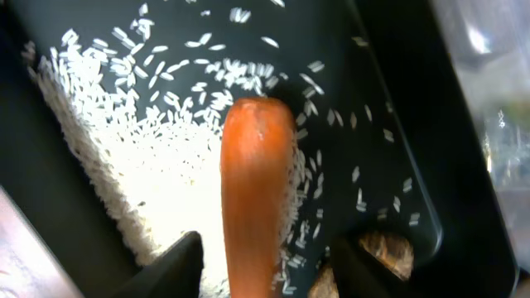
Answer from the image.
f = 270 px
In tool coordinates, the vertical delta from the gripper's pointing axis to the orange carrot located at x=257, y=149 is 3 centimeters up.
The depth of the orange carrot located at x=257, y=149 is 9 centimeters.
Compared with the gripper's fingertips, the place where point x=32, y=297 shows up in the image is lower.
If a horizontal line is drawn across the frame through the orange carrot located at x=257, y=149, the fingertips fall below it.
